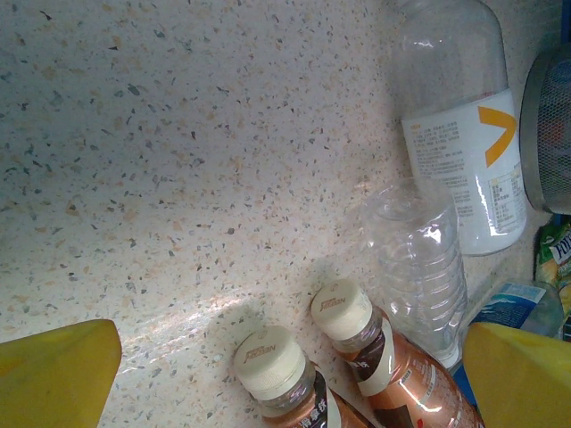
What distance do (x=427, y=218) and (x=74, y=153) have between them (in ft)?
0.542

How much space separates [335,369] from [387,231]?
10.0 centimetres

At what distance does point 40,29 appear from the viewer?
4.58 inches

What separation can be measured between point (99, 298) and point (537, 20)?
533 millimetres

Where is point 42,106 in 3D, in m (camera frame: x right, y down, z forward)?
(-0.084, -0.037, 0.118)

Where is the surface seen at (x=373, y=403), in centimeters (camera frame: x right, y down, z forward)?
(5.3, 11.4, 20.7)

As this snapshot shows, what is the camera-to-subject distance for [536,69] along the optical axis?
39.9cm

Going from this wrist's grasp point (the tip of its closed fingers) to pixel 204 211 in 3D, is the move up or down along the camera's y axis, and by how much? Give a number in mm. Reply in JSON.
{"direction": "up", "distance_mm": 35}

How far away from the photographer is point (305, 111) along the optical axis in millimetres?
193

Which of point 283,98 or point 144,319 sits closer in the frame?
point 144,319

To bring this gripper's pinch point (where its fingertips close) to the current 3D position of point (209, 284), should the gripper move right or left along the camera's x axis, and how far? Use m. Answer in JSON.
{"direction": "left", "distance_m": 0.037}

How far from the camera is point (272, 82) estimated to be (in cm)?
17.7

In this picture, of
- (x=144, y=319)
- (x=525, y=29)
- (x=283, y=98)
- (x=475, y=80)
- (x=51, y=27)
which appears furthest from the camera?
(x=525, y=29)

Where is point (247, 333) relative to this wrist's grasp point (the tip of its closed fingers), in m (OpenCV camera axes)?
(-0.021, 0.028, 0.087)

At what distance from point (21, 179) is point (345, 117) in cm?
16.6

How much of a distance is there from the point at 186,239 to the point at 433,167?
6.46 inches

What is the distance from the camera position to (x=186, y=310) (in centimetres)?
15.8

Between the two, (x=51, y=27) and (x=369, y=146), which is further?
(x=369, y=146)

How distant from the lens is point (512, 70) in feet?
1.228

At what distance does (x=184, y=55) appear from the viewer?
0.148 metres

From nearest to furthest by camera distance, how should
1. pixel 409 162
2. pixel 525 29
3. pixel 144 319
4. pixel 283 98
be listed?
pixel 144 319 < pixel 283 98 < pixel 409 162 < pixel 525 29

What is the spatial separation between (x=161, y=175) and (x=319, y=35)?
121mm

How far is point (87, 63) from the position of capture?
0.413 feet

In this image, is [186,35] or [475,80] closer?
[186,35]

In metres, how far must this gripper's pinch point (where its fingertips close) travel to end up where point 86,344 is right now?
0.049

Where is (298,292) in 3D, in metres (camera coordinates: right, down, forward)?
(0.007, 0.046, 0.200)

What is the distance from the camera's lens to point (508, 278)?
41.4 cm
